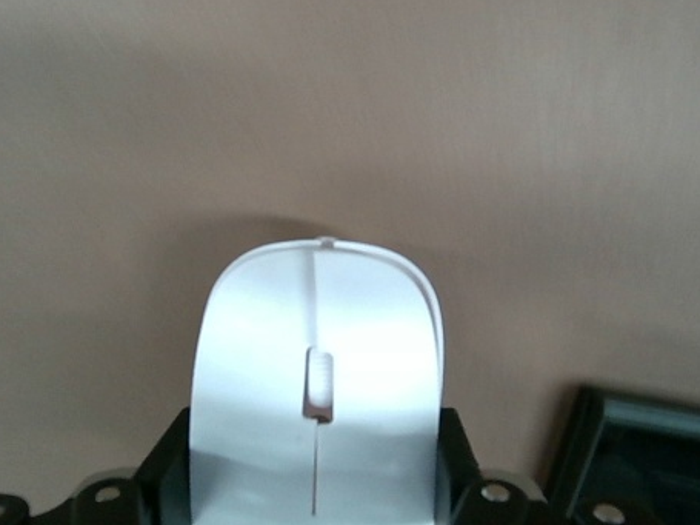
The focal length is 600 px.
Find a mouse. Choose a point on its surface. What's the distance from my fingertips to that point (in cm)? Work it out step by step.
Where the fingertips would meet: at (318, 461), depth ≈ 16.4 cm
Mouse: at (317, 391), depth ≈ 13.3 cm
Ahead = object depth − fingertip depth = 13.3 − 16.4 = -3.1 cm
Right of the fingertips ≈ 0.2 cm
Down from the fingertips ≈ -2.7 cm
Straight-line distance = √(ahead² + right² + down²) = √((-3.1)² + 0.2² + (-2.7)²) = 4.1 cm
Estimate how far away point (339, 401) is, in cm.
13.4
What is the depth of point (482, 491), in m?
0.12
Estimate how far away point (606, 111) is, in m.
0.17
